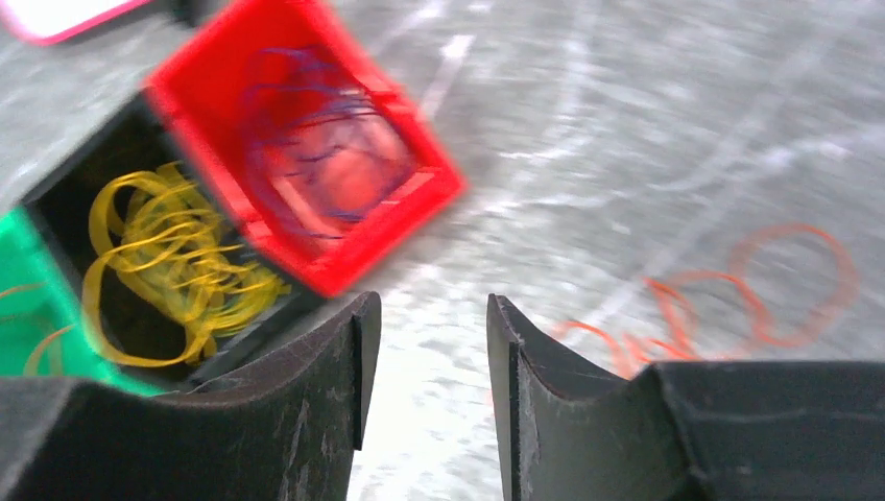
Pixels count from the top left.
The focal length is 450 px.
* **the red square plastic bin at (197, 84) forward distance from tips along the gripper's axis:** 20 cm
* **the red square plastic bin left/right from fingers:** Left: 17 cm
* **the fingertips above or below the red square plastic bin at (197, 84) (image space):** Below
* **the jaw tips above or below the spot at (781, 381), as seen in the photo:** Above
